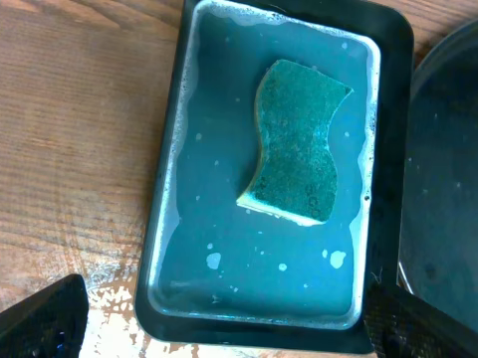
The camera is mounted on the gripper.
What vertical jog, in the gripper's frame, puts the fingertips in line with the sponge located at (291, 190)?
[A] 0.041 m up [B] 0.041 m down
B

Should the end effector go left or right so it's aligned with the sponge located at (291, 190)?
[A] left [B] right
B

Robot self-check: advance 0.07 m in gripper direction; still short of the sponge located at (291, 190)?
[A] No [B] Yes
B

